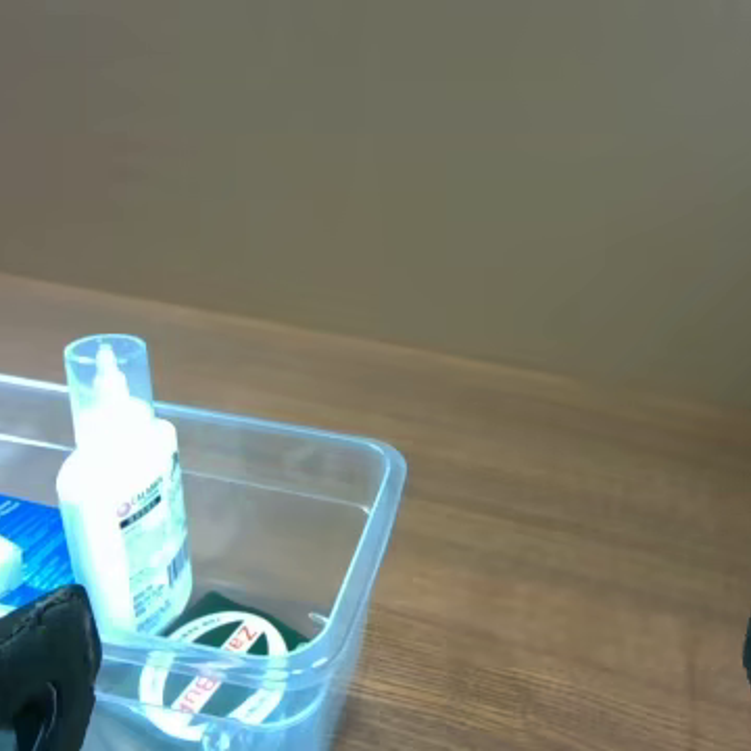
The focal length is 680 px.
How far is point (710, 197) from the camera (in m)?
0.520
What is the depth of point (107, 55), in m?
0.573
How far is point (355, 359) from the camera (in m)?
0.608
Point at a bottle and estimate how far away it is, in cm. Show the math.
Location: (119, 478)
Endpoints: (57, 492), (179, 477)
Size in the image = sqrt((179 - 57)^2 + (492 - 477)^2) = 123 px
True size ≈ 4.8 cm
Distance from the camera = focal length * true size / size in the image = 680 * 4.8 / 123 = 26.5 cm
